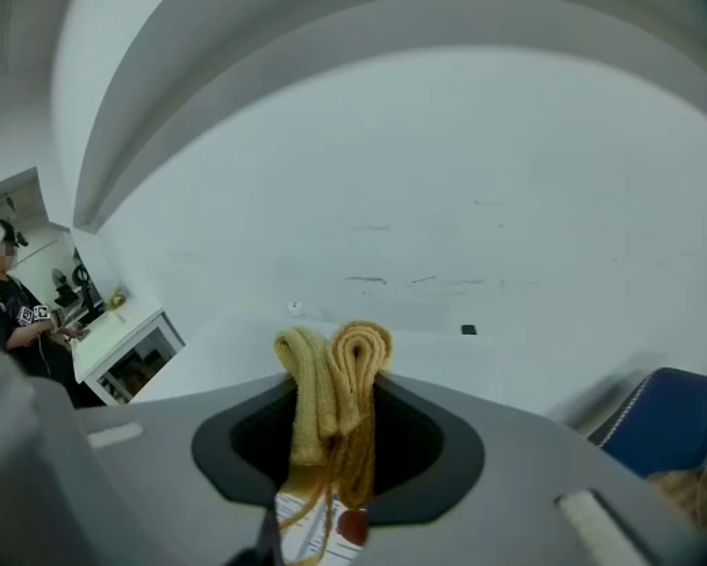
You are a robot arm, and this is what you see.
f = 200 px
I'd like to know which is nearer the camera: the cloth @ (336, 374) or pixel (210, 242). Should be the cloth @ (336, 374).
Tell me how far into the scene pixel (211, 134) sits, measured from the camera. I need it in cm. 31.4cm.
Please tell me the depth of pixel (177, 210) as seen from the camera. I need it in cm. It's 45.7cm away.
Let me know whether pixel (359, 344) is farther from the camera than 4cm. Yes
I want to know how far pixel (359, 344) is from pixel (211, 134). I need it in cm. Just about 50.3cm.
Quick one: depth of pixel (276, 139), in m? Depth: 0.291m.
